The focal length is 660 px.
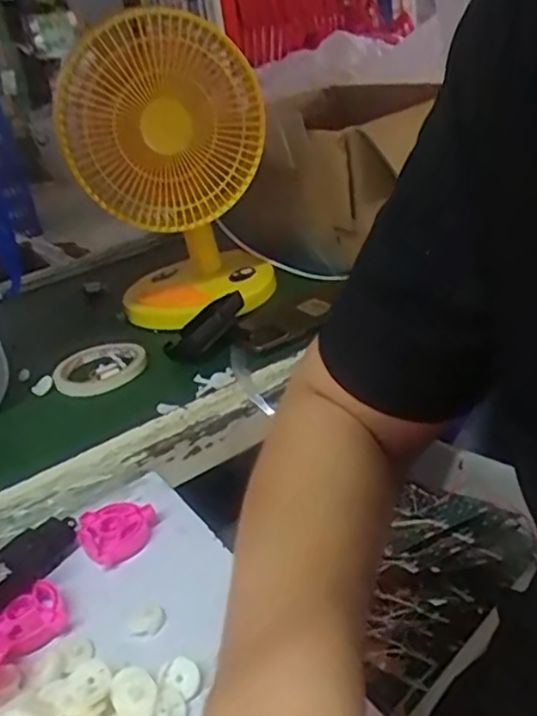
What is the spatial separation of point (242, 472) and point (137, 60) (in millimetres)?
450

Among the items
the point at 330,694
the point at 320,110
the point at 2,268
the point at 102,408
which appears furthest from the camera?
the point at 320,110

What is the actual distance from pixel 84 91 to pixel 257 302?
303mm

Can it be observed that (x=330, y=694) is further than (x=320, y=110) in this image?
No

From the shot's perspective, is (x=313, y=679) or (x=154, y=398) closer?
(x=313, y=679)

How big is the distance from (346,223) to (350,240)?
2.2cm

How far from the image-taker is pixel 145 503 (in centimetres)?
52.1

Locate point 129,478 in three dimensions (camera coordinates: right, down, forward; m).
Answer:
(-0.114, 0.100, 0.548)

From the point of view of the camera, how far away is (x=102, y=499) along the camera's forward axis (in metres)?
0.527

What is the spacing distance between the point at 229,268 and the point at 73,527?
1.514 ft

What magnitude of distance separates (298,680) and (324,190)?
25.50 inches

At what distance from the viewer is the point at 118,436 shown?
583mm

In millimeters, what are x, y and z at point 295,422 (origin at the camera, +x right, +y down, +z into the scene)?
(15, 36, 366)

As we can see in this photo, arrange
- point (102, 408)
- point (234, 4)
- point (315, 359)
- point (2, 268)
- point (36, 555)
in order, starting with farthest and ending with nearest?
point (234, 4) > point (2, 268) > point (102, 408) > point (36, 555) > point (315, 359)

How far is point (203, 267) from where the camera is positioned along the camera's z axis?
852 mm

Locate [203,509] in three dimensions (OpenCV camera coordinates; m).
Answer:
(-0.058, 0.136, 0.593)

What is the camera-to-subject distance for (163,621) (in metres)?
0.413

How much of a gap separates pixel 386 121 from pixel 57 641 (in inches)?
24.68

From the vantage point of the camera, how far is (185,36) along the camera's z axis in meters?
0.678

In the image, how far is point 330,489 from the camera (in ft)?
1.019

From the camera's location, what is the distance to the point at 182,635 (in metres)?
0.401

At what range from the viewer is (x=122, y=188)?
28.59 inches

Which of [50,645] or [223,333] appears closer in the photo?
[50,645]
